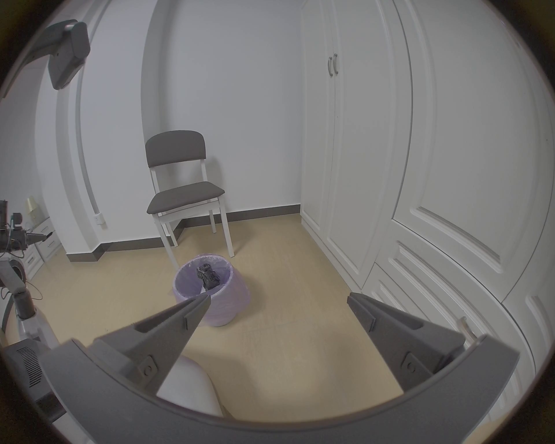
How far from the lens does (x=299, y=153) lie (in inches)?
47.62

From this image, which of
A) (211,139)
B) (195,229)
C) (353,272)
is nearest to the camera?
(353,272)

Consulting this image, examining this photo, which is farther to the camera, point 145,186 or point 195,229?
point 195,229

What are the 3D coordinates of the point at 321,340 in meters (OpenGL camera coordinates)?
(0.174, -0.463, -0.480)

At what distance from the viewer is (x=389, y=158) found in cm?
38.3

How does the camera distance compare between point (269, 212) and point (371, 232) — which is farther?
point (269, 212)

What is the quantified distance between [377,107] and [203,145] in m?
0.980

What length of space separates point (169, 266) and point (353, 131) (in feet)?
4.072

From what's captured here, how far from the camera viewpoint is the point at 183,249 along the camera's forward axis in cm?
98.4

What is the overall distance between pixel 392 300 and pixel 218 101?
151.6 centimetres

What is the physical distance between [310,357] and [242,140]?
1.354 meters

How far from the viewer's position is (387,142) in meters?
0.373

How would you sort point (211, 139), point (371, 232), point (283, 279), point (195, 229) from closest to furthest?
point (371, 232) → point (283, 279) → point (211, 139) → point (195, 229)

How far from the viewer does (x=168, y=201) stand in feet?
2.021

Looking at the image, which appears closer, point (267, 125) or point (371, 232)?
point (371, 232)

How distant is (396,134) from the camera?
0.333 metres

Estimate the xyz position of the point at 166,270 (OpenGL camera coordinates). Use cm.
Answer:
(-70.3, -30.3, -79.0)

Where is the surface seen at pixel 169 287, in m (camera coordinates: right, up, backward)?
(-0.603, -0.362, -0.682)

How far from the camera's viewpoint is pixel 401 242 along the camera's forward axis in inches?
14.95

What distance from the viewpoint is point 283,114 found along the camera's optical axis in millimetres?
1029

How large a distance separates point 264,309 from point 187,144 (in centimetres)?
105.1

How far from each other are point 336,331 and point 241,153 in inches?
50.08

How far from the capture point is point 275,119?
1.037 metres
